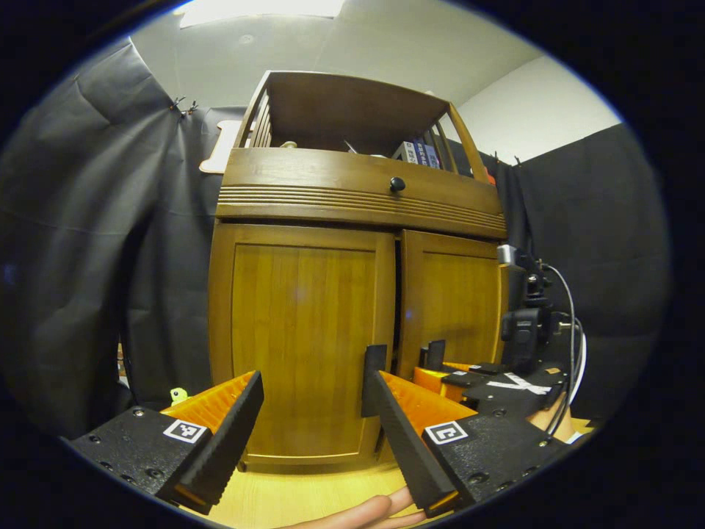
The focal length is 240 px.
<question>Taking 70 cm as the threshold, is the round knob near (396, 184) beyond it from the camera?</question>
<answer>No.</answer>
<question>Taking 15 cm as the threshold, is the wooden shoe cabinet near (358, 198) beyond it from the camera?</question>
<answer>Yes.</answer>
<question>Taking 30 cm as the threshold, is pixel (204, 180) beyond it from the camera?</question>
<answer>Yes.</answer>
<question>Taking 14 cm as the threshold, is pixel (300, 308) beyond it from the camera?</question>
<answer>Yes.</answer>
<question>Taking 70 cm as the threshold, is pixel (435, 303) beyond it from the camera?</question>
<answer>No.</answer>
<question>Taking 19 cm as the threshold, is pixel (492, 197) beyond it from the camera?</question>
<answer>Yes.</answer>
